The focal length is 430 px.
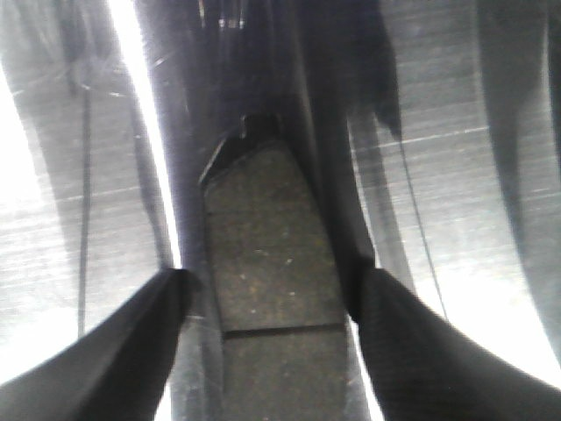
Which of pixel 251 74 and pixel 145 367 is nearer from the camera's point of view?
pixel 145 367

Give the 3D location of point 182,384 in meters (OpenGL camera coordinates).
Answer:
(-0.028, -0.061, -0.138)

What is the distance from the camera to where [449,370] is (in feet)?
0.24

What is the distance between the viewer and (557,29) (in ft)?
0.40

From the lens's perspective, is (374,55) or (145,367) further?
(374,55)

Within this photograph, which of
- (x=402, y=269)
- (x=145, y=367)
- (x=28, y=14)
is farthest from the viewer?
(x=402, y=269)

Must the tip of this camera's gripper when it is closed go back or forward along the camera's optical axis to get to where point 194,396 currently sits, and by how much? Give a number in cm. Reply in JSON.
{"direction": "forward", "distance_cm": 1.9}

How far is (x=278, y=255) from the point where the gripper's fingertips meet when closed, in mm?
14

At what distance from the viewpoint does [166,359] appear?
4.06 inches

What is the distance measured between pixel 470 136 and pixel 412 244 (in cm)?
3.6

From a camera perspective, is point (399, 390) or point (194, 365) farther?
point (194, 365)

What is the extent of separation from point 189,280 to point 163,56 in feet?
0.21

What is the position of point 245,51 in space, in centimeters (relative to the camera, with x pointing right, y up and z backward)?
(-0.7, 3.8, -11.7)

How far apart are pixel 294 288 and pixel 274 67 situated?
6.0 centimetres

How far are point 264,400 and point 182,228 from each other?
0.05 m

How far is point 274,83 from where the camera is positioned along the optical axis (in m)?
0.12

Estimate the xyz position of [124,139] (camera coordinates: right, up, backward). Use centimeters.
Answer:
(-4.1, 1.5, -12.3)

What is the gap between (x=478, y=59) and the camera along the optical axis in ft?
0.40

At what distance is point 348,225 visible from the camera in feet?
0.43

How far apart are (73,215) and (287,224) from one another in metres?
0.06

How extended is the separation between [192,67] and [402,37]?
0.06 m

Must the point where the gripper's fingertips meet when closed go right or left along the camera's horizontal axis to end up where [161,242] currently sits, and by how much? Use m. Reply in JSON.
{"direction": "left", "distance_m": 0.033}

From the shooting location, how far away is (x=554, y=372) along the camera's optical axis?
143mm

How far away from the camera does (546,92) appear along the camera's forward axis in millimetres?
125

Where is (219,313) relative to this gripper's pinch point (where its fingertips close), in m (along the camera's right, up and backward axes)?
(-0.014, -0.004, 0.000)

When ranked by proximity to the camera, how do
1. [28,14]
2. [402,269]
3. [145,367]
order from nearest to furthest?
[145,367], [28,14], [402,269]

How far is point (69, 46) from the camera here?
4.55 inches
